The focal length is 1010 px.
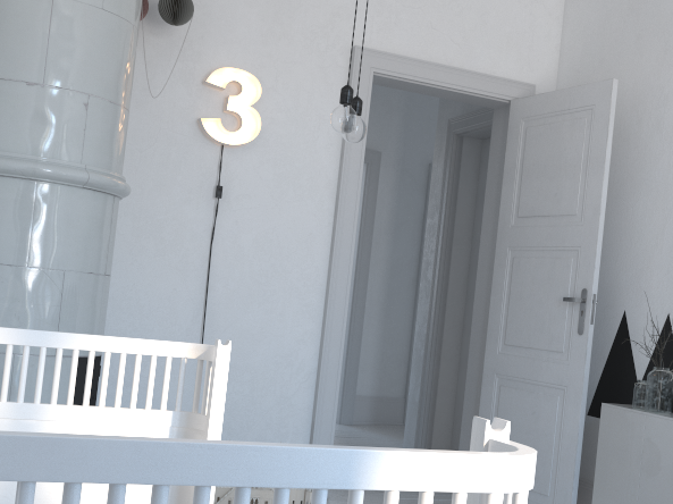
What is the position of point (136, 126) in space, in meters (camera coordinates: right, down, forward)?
(-0.88, -0.55, 4.57)

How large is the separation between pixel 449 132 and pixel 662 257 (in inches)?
92.1

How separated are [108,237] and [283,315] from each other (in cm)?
104

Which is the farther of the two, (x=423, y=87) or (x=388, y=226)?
(x=388, y=226)

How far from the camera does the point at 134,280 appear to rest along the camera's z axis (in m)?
4.55

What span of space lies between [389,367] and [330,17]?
3.92m

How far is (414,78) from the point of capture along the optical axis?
4.96 meters

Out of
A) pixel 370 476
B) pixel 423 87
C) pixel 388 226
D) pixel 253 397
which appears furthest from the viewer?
pixel 388 226

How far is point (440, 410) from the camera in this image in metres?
6.19

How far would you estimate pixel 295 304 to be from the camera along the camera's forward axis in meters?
4.79

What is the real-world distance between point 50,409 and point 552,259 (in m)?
3.06

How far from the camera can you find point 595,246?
440cm

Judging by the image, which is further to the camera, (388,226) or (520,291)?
(388,226)

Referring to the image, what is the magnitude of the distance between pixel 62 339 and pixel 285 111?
2.86 meters

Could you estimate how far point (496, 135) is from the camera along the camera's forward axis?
17.3ft

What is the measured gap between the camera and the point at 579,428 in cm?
435

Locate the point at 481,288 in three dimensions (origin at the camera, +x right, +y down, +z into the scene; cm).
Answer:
(76, 19, 523)

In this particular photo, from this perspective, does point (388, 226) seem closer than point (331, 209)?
No

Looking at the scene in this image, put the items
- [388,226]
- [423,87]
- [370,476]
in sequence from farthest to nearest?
[388,226], [423,87], [370,476]

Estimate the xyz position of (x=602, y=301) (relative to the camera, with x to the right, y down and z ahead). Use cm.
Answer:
(124, 23, 463)

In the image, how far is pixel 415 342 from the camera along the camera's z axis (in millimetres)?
6594

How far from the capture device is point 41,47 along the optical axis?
149 inches

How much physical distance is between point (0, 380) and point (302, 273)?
154cm
